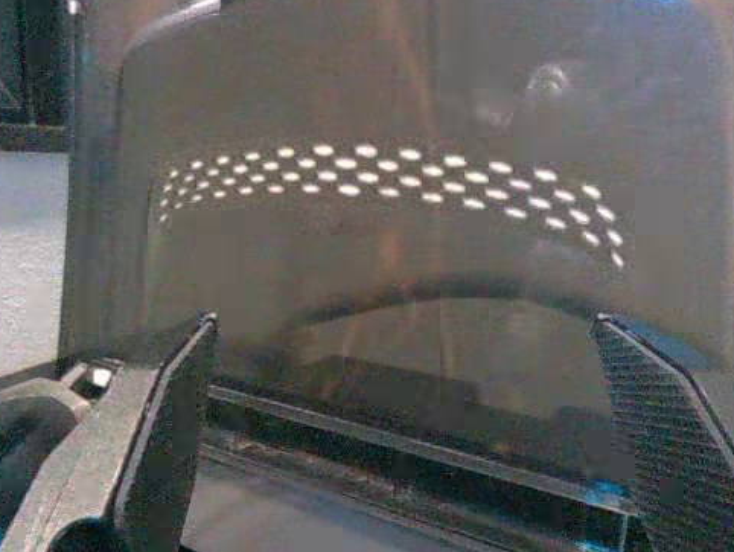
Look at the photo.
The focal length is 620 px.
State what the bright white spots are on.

A large dark grey panel

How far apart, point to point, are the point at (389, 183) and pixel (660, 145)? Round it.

5 inches

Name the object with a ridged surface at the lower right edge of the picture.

A gripper finger

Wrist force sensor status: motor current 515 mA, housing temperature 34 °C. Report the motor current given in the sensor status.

The motor current is 515 mA.

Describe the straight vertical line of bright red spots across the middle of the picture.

The bright spots are white, not red, and they form a curved band running across the picture rather than a straight vertical line.

